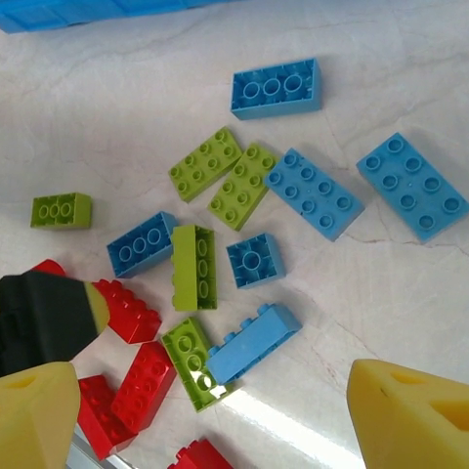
Input: Suppose the robot wants the blue brick @ (400, 173) to leave its view as fast as possible. Should it rotate the camera left or right?
Output: Left.
Input: Moving the lime green brick @ (187, 344) only sideways to close the gap with the blue brick @ (400, 173), does it go left or right?
Output: Right.
Input: If a horizontal line swept down the image from its top edge, which would it touch first, the blue brick @ (400, 173) or the lime green brick @ (187, 344)?
Output: The blue brick.
